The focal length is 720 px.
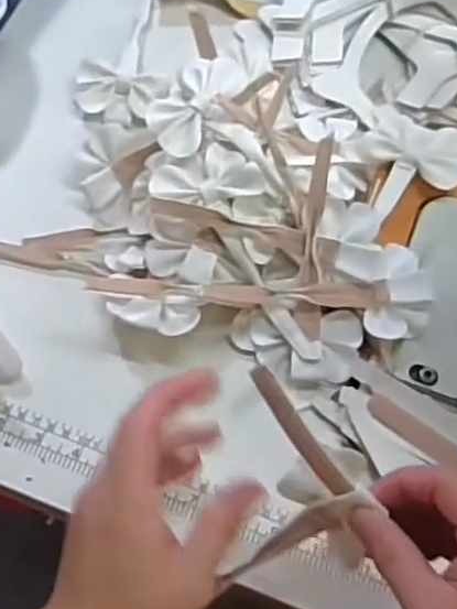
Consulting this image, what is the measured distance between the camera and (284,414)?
0.338 meters

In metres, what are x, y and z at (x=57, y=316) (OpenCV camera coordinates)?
(-0.111, 0.008, 0.462)

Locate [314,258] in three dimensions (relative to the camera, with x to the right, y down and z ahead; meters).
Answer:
(0.053, -0.028, 0.465)

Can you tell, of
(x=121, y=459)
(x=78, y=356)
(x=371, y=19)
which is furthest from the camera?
(x=371, y=19)

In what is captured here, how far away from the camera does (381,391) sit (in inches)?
17.88

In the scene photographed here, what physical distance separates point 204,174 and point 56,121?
0.154 meters

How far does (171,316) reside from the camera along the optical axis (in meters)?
0.451

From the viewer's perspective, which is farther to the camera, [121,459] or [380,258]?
[380,258]

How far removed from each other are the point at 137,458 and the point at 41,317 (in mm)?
177

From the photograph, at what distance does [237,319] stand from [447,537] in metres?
0.198

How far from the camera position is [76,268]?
48.2cm

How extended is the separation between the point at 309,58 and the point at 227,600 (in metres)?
0.405

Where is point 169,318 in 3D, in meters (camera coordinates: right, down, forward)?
(-0.037, 0.009, 0.449)

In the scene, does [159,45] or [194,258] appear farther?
[159,45]

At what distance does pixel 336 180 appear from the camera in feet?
1.705

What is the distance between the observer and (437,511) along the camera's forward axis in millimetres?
326

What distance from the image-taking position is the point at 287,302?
467 millimetres

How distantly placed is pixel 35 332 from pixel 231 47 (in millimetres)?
242

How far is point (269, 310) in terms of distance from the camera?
46.4 cm

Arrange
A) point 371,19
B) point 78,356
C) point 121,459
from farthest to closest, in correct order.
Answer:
point 371,19, point 78,356, point 121,459

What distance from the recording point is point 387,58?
0.599 m

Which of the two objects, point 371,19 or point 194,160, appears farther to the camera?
point 371,19
